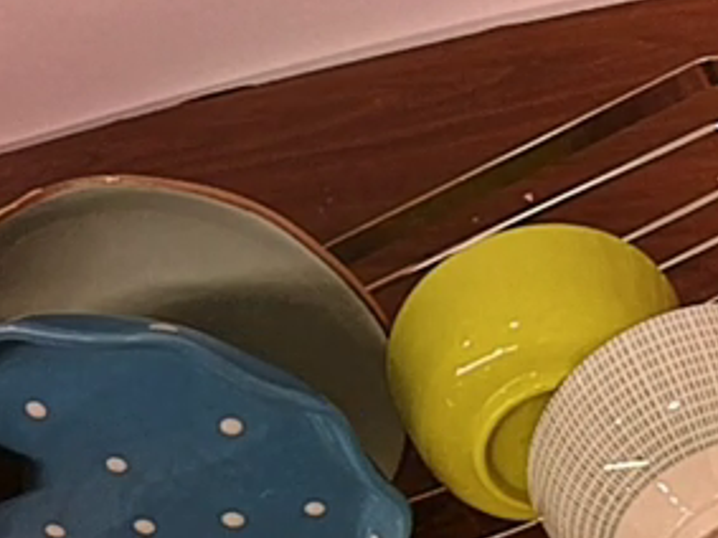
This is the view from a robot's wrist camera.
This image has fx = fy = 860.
[request] From the camera's point of view, which is nearer: point (11, 216) or point (650, 417)?
[reply] point (650, 417)
[request] How far is point (526, 511) from me, looking through this camera?
[reply] about 284 millimeters
[request] Say which is nearer to the lens: point (6, 148) or point (615, 452).
[reply] point (615, 452)
[request] Calculate the distance from point (11, 216) to the yellow-green bowl @ (516, 354).
[reply] about 182 millimeters
